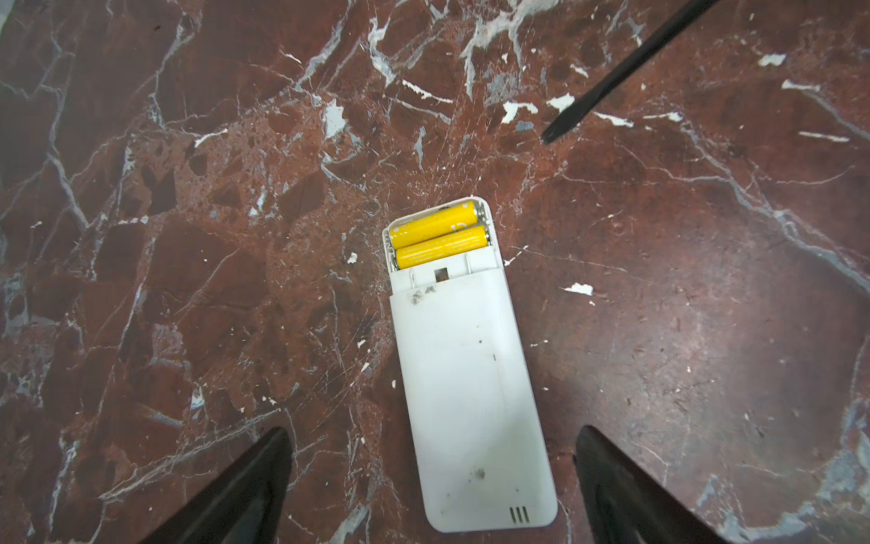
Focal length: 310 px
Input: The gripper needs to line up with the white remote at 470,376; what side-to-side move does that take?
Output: Right 0.6 in.
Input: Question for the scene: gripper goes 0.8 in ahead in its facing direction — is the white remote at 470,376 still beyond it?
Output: Yes.
